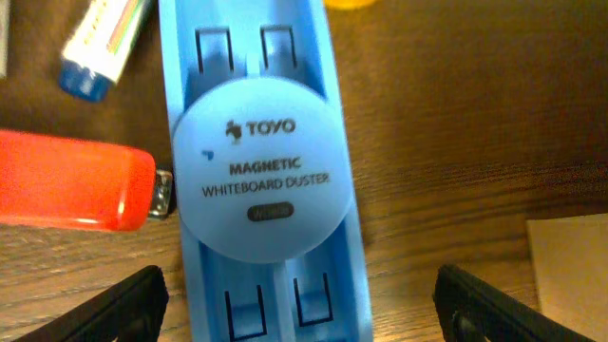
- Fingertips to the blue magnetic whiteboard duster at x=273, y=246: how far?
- 17 millimetres
